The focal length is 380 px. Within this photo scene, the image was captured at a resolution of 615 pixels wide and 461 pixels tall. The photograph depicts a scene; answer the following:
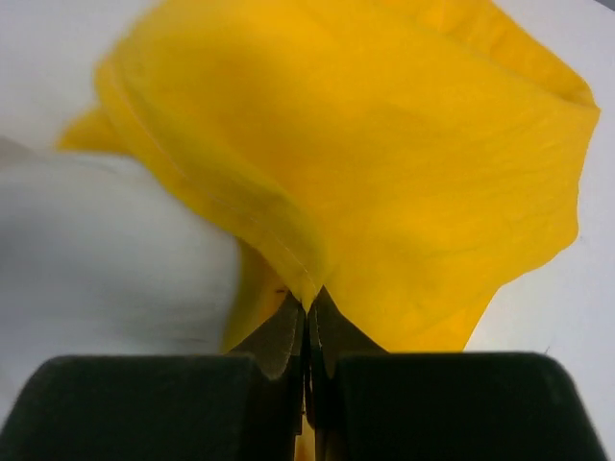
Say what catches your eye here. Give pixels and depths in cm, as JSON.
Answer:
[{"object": "pillow", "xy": [97, 250], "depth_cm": 19.8}, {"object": "pillowcase", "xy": [404, 163], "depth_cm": 22.5}]

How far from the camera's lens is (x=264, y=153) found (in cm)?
21.4

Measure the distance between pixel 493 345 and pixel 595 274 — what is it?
7.9 cm

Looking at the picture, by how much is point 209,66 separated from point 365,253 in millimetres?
135

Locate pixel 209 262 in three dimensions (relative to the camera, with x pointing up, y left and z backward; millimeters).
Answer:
(-16, 57, -209)

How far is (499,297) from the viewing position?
235 millimetres

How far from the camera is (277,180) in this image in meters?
0.212

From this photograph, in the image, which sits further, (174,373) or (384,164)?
(384,164)

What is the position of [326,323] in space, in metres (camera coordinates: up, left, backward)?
(-0.024, -0.004, -0.099)

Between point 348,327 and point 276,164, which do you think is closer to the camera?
point 348,327

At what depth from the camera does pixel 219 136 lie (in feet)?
0.683

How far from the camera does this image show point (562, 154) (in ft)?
0.775

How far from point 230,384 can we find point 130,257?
19.1 cm

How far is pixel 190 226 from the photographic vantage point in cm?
20.9

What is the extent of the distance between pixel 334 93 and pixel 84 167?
5.71 inches

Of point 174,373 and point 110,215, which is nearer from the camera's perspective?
point 174,373

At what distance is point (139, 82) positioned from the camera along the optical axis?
0.684ft

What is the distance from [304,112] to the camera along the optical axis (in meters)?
0.214
